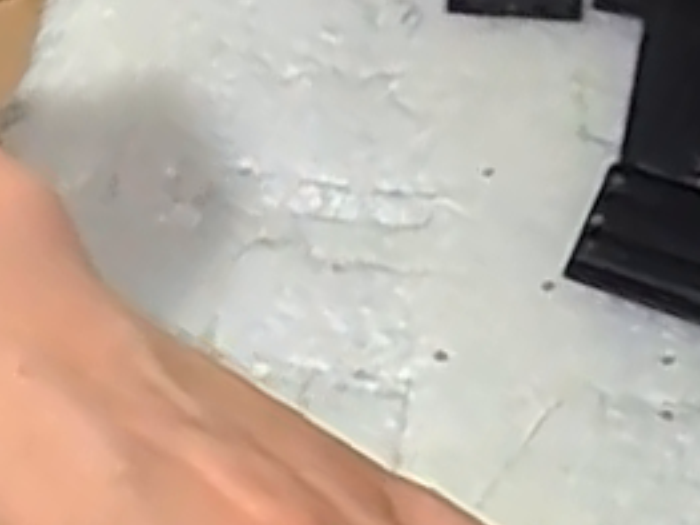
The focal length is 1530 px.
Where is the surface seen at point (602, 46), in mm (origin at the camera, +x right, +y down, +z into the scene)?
(65, -55, 386)

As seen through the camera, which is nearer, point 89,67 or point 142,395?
point 142,395

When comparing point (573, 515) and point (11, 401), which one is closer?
point (11, 401)

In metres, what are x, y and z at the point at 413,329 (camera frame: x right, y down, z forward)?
(0.014, 0.015, 0.336)

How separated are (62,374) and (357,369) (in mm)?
99

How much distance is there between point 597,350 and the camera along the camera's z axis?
0.33 metres

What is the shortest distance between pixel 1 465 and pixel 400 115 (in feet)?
0.55

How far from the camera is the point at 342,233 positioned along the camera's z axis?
1.152 ft

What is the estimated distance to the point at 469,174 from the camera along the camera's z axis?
0.36 metres

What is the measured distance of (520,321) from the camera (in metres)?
0.34

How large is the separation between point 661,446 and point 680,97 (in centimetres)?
9.4

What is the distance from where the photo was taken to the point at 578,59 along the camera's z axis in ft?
1.26

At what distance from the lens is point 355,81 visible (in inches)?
14.95

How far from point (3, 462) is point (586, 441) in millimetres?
133

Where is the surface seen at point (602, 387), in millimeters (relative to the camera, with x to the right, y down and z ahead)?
(54, 27, 328)

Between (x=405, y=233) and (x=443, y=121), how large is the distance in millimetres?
35

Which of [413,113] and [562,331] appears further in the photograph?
[413,113]

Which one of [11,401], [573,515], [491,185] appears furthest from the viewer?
[491,185]

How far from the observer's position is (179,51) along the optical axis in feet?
1.24

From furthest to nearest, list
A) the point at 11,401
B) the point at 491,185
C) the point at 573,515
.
the point at 491,185, the point at 573,515, the point at 11,401

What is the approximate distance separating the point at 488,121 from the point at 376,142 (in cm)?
2.8

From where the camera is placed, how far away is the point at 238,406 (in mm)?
259

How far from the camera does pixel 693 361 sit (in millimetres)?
330
